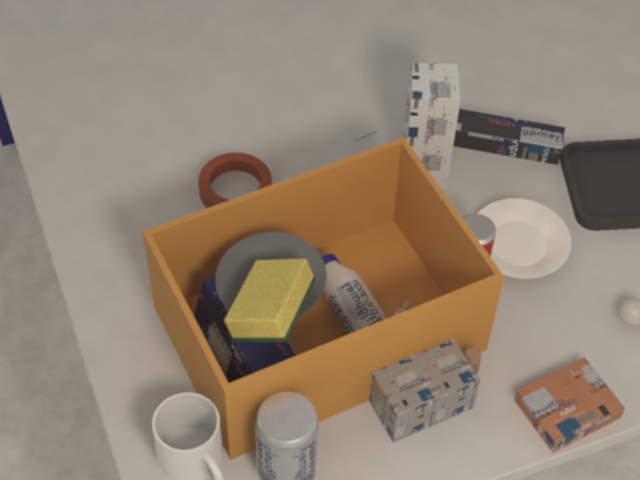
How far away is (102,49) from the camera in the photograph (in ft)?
6.49

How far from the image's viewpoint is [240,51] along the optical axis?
6.503 ft

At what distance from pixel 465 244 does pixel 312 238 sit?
9.79 inches

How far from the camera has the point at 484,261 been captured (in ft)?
5.00

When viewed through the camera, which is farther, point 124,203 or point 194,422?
point 124,203

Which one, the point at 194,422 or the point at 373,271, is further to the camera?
the point at 373,271

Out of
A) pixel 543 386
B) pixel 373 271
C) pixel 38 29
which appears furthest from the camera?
pixel 38 29

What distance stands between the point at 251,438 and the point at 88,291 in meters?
0.34

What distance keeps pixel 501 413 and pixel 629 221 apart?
1.232ft

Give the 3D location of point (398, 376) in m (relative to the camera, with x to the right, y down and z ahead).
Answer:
(0.099, 0.172, 1.525)

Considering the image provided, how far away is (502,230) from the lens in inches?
69.34

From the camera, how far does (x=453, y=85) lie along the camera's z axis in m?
1.68

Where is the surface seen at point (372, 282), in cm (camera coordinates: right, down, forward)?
(7.4, 6.0, 170.1)

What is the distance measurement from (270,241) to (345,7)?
623mm

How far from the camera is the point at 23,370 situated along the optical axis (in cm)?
242.9

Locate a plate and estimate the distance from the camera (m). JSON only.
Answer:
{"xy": [527, 238], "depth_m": 1.753}

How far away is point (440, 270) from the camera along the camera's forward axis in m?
1.67

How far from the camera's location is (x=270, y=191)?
5.194ft
